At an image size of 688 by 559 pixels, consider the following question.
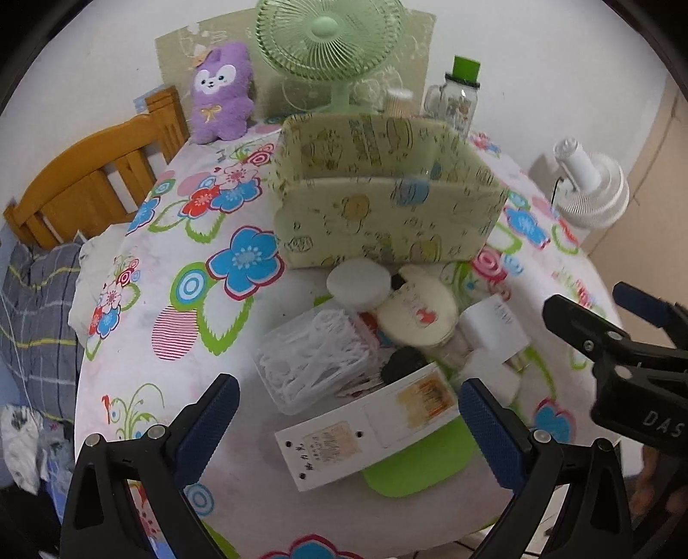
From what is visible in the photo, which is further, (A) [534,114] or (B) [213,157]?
(A) [534,114]

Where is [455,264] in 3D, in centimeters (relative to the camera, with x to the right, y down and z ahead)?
(11.3, -3.8, 26.1)

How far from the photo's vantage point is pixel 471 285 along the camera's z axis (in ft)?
0.815

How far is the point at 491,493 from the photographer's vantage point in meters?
0.146

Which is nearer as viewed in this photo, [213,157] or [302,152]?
[302,152]

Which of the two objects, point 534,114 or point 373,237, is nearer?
point 373,237

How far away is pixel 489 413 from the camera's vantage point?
0.081 m

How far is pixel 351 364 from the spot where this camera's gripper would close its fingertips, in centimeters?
6.2

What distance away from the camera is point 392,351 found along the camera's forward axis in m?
0.211

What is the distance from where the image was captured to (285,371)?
18.8 centimetres

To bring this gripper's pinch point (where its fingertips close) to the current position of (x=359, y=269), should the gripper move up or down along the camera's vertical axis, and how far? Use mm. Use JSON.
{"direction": "up", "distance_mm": 61}

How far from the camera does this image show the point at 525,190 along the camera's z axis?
0.365 meters

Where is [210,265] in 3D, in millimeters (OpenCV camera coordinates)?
(-144, -38, 251)

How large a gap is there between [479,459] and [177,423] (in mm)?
206

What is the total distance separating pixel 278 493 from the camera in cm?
15.0

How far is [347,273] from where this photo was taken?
227mm

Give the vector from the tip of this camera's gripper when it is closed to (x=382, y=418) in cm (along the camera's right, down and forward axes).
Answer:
(2.3, 4.0, 2.5)

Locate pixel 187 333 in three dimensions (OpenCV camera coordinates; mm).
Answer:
(-148, 30, 210)

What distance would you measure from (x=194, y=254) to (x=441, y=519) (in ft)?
1.143

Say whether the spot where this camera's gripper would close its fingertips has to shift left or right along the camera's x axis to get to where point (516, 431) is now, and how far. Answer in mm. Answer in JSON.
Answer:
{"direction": "right", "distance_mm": 56}

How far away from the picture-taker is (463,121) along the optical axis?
0.396 metres

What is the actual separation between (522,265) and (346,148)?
254mm

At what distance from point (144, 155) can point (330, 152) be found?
566 millimetres

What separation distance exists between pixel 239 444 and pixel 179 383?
0.251ft

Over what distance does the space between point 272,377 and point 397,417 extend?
0.094 m

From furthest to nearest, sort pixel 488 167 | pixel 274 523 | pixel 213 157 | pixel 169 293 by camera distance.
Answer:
pixel 213 157
pixel 169 293
pixel 488 167
pixel 274 523

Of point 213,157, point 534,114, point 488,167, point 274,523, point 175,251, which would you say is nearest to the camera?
point 274,523
